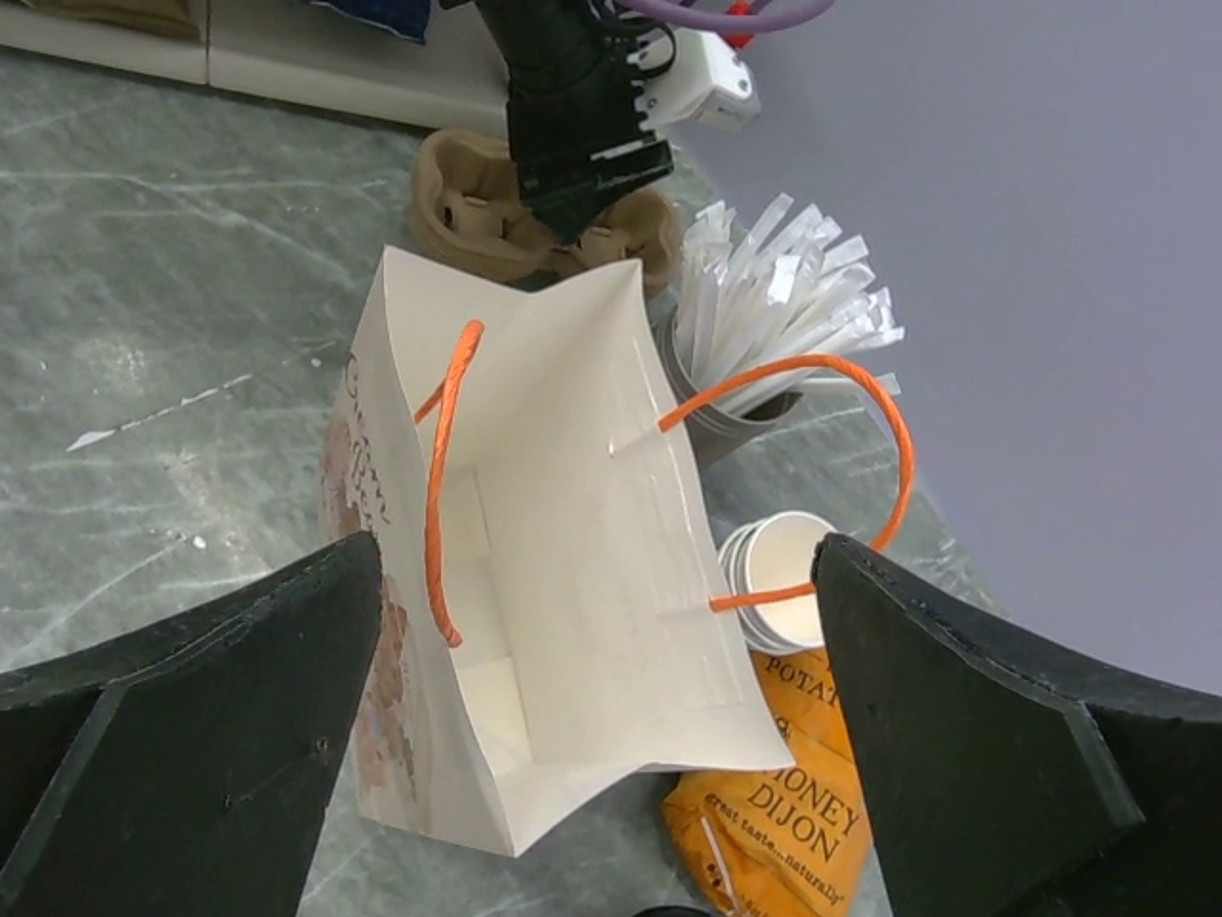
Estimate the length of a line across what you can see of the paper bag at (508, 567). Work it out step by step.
Physical size ≈ 19.3 cm
Opposite edges: (411, 256), (582, 803)
Size in pixels = sqrt((582 - 411)^2 + (803 - 256)^2) = 573 px
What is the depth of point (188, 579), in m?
0.438
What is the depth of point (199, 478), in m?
0.460
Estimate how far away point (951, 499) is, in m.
0.747
